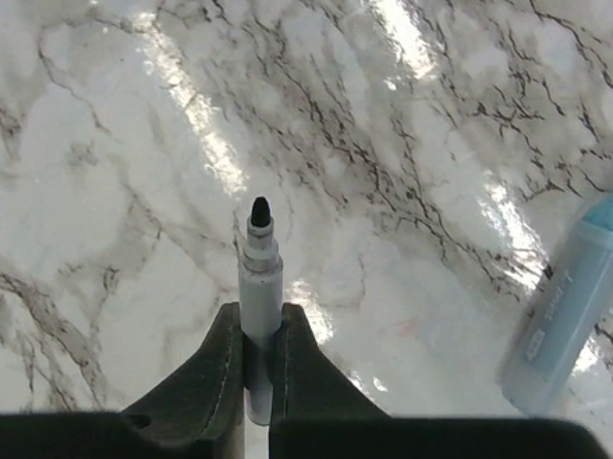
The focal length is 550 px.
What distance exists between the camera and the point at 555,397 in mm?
213

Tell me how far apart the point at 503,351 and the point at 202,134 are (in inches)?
6.41

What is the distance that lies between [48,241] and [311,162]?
0.461 feet

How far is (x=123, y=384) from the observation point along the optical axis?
0.895 feet

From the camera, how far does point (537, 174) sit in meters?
0.22

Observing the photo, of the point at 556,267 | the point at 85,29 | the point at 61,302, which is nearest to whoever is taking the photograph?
the point at 556,267

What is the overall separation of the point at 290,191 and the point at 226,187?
30 mm

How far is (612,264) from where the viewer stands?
0.20 metres

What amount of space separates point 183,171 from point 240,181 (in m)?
0.03

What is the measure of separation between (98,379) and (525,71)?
0.24 m

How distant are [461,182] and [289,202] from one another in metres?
0.07

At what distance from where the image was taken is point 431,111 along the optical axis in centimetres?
22.8

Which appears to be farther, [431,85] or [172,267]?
[172,267]

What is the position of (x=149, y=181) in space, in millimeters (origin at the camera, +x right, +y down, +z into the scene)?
(-74, -23, 256)

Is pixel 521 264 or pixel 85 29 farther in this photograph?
pixel 85 29

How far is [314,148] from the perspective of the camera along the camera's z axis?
0.24m

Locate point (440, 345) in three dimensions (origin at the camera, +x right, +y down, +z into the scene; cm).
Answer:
(5.9, 5.1, 23.9)

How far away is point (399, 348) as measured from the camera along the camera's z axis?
9.56 inches

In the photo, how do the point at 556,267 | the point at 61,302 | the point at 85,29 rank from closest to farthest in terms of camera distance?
the point at 556,267 < the point at 85,29 < the point at 61,302

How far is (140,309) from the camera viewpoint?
26.5cm

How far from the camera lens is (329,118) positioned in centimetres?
23.7

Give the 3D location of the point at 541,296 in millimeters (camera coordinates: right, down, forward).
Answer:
(97, 28, 228)

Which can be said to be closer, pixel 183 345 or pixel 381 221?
pixel 381 221
